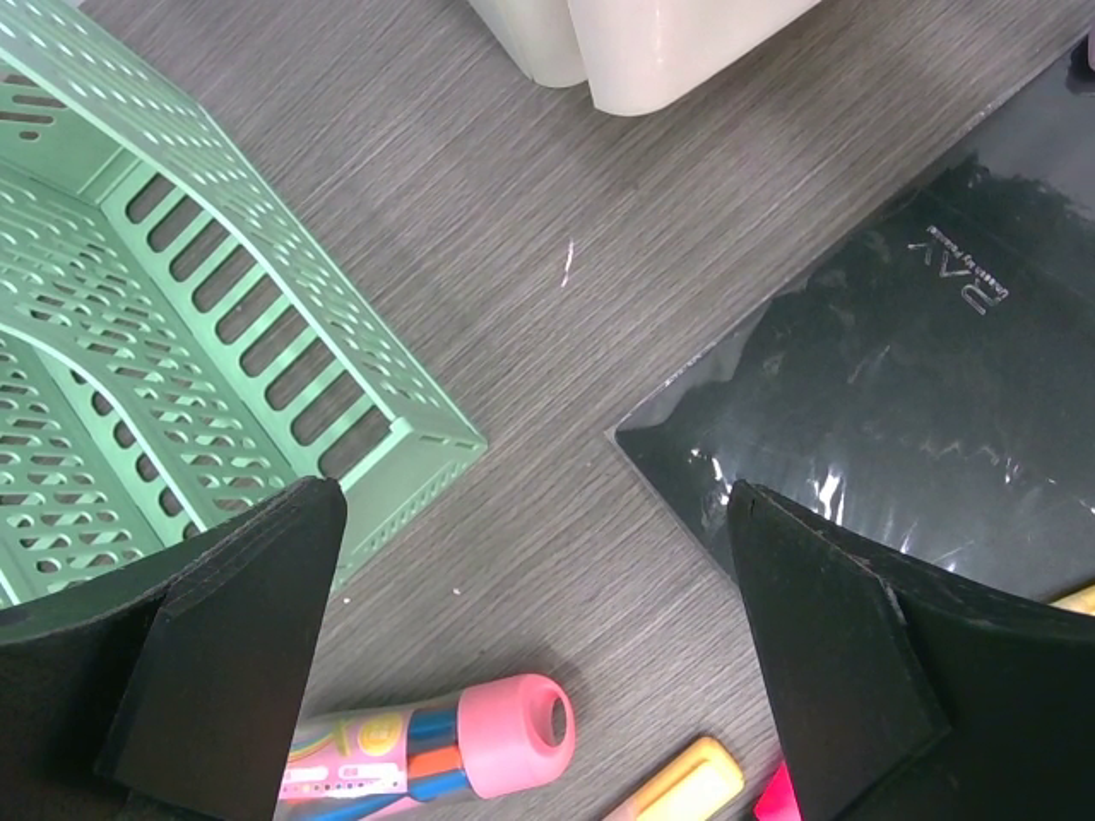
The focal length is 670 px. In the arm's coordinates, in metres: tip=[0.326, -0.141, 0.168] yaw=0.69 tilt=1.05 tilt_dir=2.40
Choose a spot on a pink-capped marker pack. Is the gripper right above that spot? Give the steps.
Pink-capped marker pack: pixel (430, 744)
Spot straight below the gripper: (619, 508)
Offset right in the picture: about -0.072 m
Offset up in the picture: about -0.092 m
Picture right, in the arm's axes = (cos(yaw), sin(yaw)) = (cos(0.69), sin(0.69)) = (0.771, 0.637)
Picture up, in the arm's axes = (-sin(yaw), cos(yaw)) = (-0.637, 0.771)
Move = offset right * picture right + offset up * picture up = -0.072 * (0.771, 0.637) + (-0.092) * (-0.637, 0.771) = (0.003, -0.117) m
Goal = tip + move = (0.326, -0.141) + (0.003, -0.117) = (0.329, -0.258) m
Length of the move = sqrt(0.003^2 + (-0.117)^2) = 0.117 m
Lined up (within 0.02 m)? 0.117 >= 0.02, so no
